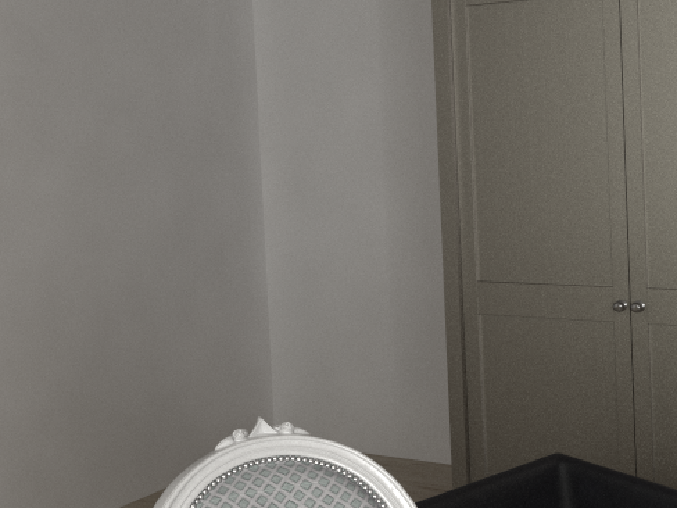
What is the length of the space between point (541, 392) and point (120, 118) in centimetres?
151

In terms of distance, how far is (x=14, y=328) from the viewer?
136 inches

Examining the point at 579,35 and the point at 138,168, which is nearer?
the point at 579,35

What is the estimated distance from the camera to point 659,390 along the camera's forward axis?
10.2 feet

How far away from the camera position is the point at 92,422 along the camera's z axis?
371 centimetres

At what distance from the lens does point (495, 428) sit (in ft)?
11.1

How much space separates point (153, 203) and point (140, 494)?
91 centimetres

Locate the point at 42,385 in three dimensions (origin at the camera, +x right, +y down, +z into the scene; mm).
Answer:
(-839, 370, 3541)

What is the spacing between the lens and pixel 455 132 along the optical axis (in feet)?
11.0

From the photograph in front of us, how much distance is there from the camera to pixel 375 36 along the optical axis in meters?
4.04

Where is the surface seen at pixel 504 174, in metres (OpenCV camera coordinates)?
(0.44, -0.21, 3.28)

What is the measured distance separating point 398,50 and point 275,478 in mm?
2774

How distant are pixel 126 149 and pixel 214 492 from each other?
255 centimetres

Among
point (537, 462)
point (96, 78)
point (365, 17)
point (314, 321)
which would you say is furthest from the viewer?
point (314, 321)

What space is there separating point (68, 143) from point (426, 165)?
115cm

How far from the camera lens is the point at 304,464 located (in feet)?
4.64

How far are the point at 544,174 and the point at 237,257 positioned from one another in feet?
4.57

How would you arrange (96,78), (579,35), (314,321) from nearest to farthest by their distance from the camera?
(579,35) → (96,78) → (314,321)

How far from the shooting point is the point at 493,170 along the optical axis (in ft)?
10.8

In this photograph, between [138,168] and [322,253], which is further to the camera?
[322,253]

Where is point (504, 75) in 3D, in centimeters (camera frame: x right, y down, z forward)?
(44, -47, 325)

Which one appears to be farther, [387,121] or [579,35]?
[387,121]

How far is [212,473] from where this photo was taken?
137cm
